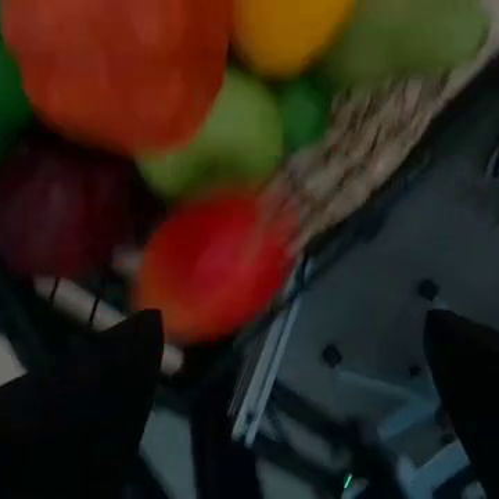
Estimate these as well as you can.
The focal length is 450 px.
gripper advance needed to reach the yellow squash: 93 mm
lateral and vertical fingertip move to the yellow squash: Left by 0 mm; up by 78 mm
